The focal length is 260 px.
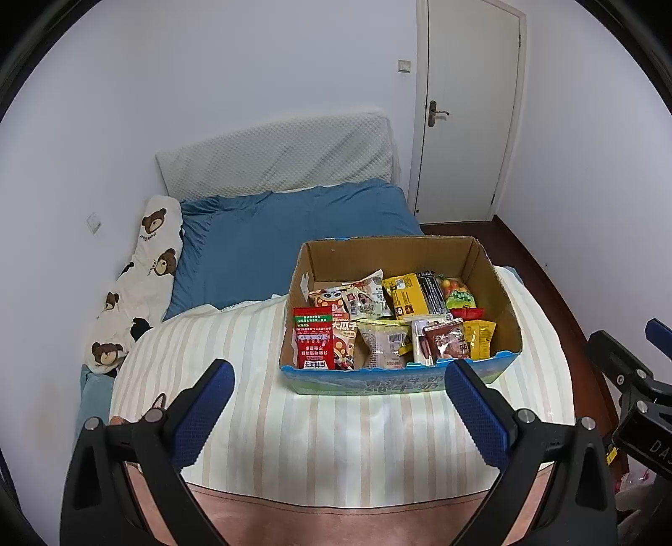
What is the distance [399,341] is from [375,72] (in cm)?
153.5

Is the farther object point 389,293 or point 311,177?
point 311,177

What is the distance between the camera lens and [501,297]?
35.3 cm

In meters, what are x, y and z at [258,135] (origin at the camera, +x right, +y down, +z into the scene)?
(-0.474, -0.891, 1.290)

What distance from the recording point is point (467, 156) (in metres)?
1.563

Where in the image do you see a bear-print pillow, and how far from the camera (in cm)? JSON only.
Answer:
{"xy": [137, 278], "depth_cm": 92.4}

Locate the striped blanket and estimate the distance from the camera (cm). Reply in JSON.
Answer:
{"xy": [336, 428], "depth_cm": 33.5}

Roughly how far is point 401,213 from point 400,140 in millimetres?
629

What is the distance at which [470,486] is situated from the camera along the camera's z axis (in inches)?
9.75

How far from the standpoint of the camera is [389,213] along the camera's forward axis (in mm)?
1262

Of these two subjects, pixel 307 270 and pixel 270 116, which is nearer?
pixel 307 270

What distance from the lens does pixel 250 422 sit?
1.108ft

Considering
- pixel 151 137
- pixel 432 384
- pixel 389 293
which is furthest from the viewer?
pixel 151 137

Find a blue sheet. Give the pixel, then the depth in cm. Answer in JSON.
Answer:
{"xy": [293, 226], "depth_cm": 125.3}

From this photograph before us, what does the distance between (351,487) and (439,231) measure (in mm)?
1958

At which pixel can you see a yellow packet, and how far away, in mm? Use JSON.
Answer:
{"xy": [406, 291], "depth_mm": 449}

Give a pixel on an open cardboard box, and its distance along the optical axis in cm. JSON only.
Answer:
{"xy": [391, 255], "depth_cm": 47.4}

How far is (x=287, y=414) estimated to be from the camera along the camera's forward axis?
1.146ft

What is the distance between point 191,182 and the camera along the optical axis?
54.46 inches

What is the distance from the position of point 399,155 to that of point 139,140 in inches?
66.75

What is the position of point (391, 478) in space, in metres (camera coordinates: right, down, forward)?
(0.075, 0.271, 0.281)

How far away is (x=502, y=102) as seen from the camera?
1.215 meters

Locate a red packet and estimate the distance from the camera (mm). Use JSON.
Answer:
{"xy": [315, 342], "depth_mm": 370}
